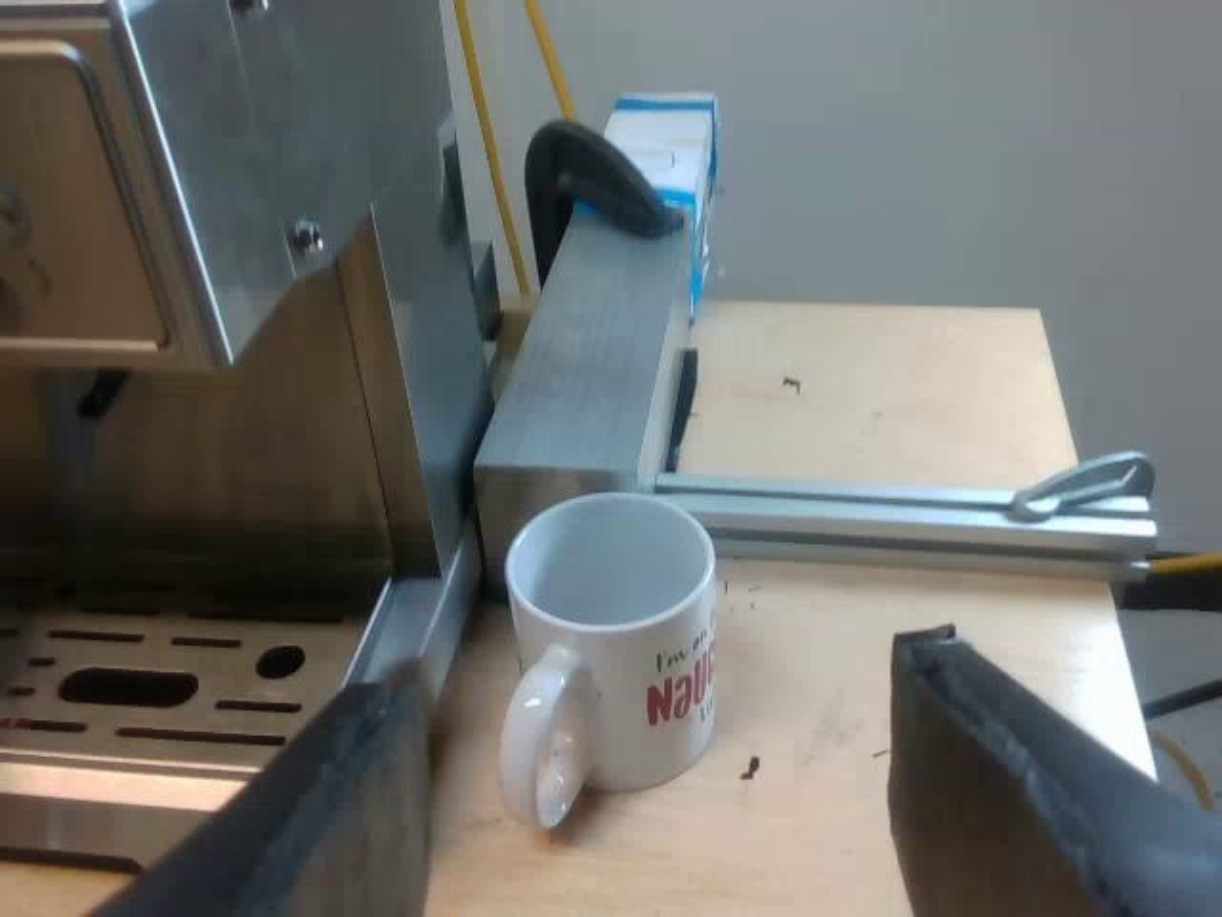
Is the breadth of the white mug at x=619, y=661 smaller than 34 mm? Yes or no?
No
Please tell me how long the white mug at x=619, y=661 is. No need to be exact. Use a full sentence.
The true length of the white mug at x=619, y=661, not its pixel size, is 120 mm.
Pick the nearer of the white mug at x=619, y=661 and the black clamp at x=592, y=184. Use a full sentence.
Of the white mug at x=619, y=661 and the black clamp at x=592, y=184, the shallower in depth is the white mug.
